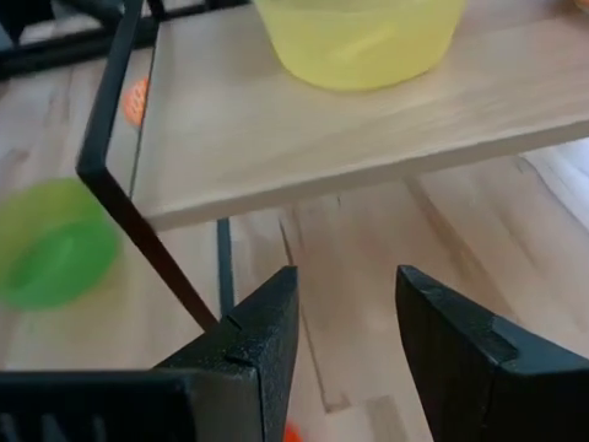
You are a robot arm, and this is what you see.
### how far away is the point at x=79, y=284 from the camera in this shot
0.343 m

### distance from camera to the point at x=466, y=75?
0.206 m

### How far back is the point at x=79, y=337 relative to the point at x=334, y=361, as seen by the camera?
0.046 m

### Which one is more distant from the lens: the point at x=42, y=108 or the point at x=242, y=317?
the point at x=42, y=108

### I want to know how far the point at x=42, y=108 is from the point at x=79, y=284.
0.337 m

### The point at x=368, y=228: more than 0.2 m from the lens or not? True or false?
true

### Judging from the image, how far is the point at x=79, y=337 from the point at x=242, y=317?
0.298 m

